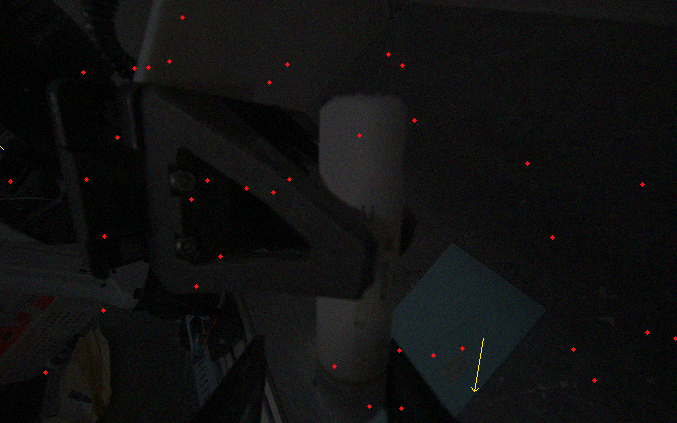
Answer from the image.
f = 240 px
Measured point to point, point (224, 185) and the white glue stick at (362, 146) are 5.4 cm apart.
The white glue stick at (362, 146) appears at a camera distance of 5.7 cm.
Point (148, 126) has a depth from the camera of 7.1 cm.
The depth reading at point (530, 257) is 27.3 cm.
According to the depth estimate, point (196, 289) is 8.3 cm from the camera.
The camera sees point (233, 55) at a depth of 10.1 cm.
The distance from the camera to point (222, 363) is 39.6 cm.
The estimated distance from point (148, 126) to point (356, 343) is 8.5 cm.
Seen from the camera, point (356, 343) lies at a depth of 6.7 cm.
